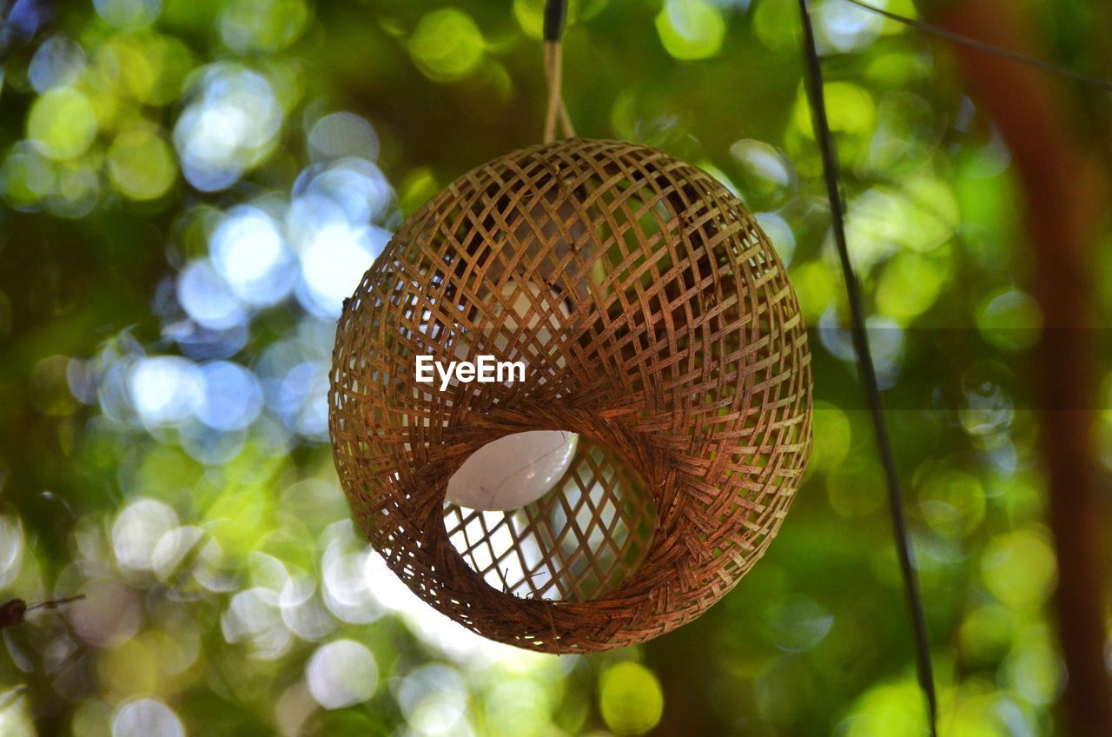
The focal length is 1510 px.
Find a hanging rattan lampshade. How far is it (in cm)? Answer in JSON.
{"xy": [600, 375], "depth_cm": 73.5}
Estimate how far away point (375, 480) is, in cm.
79.3
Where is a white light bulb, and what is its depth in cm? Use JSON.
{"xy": [517, 451], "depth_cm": 84.4}
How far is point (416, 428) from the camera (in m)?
0.77
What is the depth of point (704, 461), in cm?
74.7
